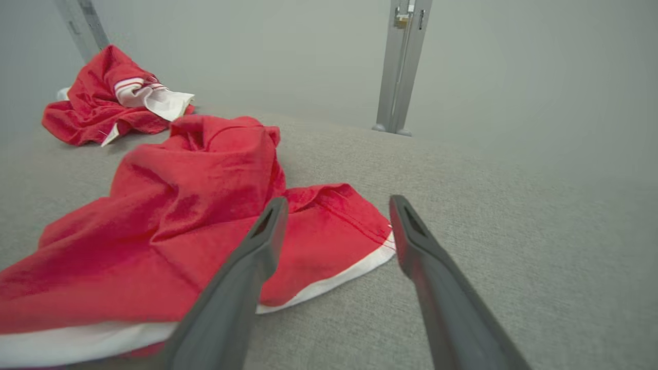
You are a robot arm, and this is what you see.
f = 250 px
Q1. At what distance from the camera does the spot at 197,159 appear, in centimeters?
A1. 15.4 cm

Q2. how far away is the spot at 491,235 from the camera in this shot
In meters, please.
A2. 0.219 m

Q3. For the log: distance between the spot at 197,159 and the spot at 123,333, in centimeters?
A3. 9.8 cm

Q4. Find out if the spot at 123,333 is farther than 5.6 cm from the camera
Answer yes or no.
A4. yes

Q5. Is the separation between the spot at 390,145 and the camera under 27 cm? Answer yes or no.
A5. no

